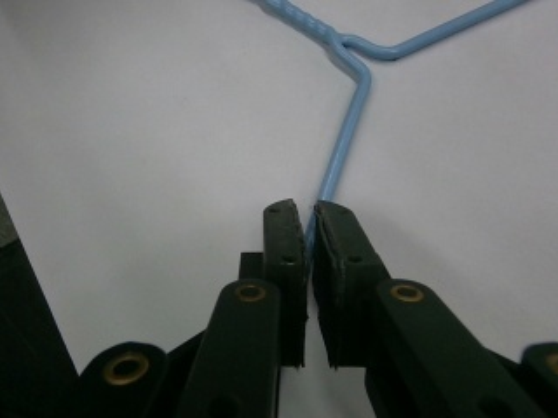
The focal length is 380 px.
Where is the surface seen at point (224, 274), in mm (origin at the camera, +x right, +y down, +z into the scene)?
(-16, 19, 112)

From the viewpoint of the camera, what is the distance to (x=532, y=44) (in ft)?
0.424

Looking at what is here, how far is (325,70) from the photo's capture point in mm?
134

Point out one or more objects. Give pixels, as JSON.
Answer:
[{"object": "wire", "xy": [346, 131]}]

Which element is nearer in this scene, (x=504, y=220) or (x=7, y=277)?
(x=504, y=220)

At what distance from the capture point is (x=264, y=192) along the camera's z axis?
0.121 m

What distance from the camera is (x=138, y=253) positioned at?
0.118m

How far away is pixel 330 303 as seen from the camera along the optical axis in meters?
0.077

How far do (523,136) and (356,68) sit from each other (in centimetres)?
5.7

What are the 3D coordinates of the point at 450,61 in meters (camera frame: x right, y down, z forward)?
(0.059, -0.050, 0.130)

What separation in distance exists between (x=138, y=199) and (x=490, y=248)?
10.8 centimetres

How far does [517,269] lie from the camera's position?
106 millimetres

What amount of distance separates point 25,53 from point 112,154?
0.217ft

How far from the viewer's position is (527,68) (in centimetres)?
12.6

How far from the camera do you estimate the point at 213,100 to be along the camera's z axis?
0.134 m

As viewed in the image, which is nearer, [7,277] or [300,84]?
[300,84]

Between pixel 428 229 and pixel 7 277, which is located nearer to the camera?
pixel 428 229

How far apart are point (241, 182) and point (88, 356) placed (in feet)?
0.225
